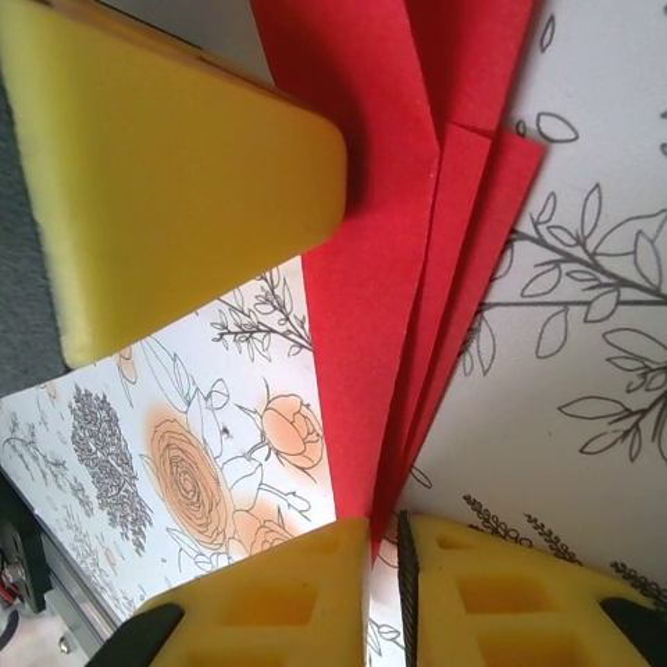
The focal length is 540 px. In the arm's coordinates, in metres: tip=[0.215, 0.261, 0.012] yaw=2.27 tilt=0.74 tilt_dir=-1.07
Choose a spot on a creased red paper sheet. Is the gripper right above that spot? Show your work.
Creased red paper sheet: at (514, 159)
Where the gripper would land: (391, 537)
Gap right in the picture: about 0.019 m
Gap up in the picture: about 0.062 m
Picture right, in the arm's axes = (cos(yaw), sin(yaw)) = (cos(2.27), sin(2.27)) = (-0.644, 0.765)
Picture up, in the arm's axes = (-sin(yaw), cos(yaw)) = (-0.765, -0.644)
Move = gap right * picture right + gap up * picture up = 0.019 * (-0.644, 0.765) + 0.062 * (-0.765, -0.644) = (-0.060, -0.025) m
New position = tip + move = (0.215, 0.261) + (-0.060, -0.025) = (0.155, 0.236) m
Length of the move = sqrt((-0.060)^2 + (-0.025)^2) = 0.065 m
Lined up (within 0.02 m)? 0.065 >= 0.02, so no
